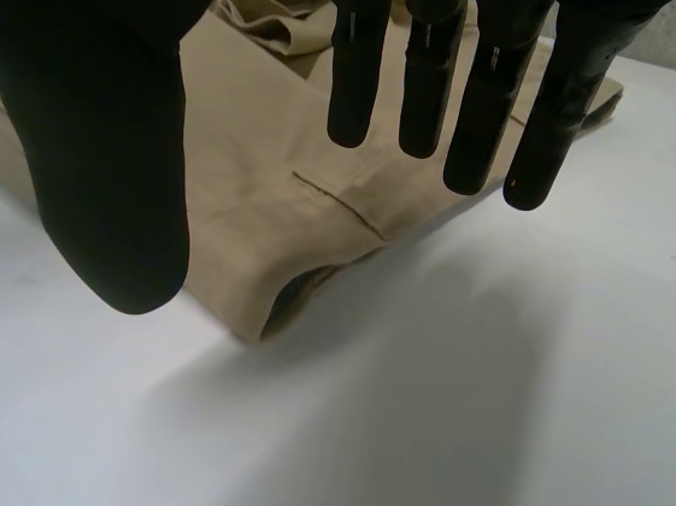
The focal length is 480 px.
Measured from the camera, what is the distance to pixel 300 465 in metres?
0.132

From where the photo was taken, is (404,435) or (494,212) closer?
(404,435)

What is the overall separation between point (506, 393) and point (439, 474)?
3.7 cm

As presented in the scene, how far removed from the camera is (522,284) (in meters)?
0.192

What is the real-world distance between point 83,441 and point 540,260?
184 millimetres

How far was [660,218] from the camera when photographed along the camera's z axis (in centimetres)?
24.9

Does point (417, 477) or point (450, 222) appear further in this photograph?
point (450, 222)

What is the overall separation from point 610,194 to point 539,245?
0.085 m

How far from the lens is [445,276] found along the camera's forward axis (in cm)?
19.2

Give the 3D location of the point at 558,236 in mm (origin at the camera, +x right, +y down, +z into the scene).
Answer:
(106, -8, 224)

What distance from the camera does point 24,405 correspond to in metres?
0.142

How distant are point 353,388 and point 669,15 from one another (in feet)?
2.247

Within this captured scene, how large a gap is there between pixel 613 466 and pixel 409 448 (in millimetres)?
60

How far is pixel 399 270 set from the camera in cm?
19.2

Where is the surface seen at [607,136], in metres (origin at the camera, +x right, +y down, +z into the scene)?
(0.200, -0.086, 0.344)

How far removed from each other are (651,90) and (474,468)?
19.83 inches

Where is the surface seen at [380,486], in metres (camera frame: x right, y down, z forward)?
(0.012, 0.064, 0.128)

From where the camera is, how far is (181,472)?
0.424ft

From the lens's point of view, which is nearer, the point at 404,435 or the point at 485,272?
the point at 404,435

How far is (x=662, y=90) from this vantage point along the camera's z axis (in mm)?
485

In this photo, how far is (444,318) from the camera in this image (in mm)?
174
